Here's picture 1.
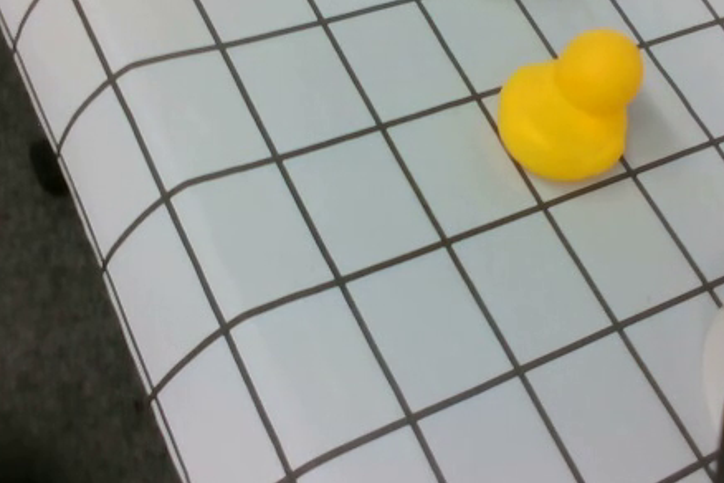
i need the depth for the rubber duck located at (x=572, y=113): roughly 35.4 cm
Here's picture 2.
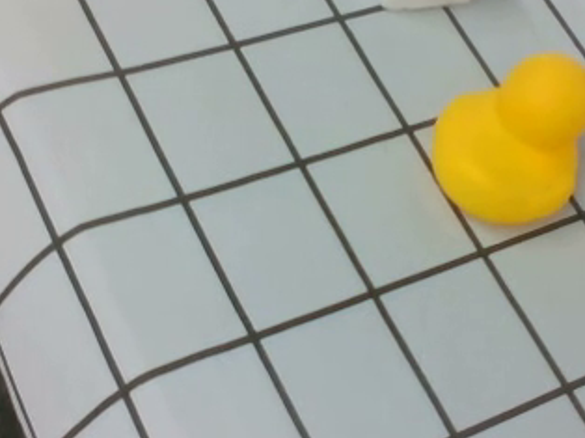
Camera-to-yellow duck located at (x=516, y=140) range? roughly 35.4 cm
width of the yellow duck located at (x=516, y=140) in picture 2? roughly 4.6 cm
